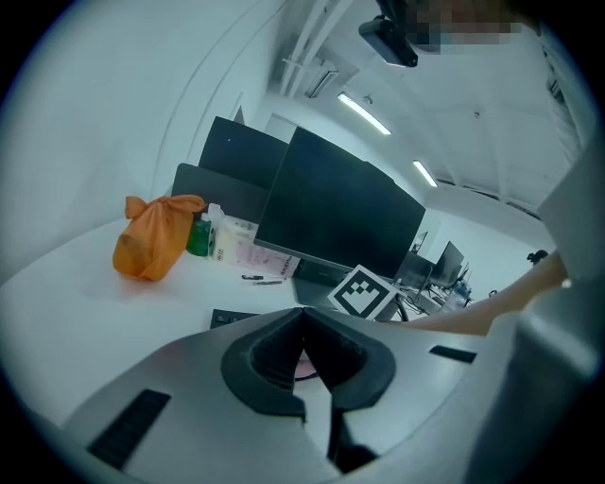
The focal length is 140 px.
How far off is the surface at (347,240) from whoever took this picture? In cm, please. The surface at (347,240) sits about 41.3 centimeters away.
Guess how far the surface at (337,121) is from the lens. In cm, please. The depth is 242.1 centimeters.
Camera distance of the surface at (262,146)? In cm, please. That's 49.1 centimeters.
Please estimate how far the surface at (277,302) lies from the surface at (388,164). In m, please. That's roughly 4.071 meters.
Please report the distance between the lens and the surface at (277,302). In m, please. Approximately 0.355 meters.
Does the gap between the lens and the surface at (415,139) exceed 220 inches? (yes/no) No.
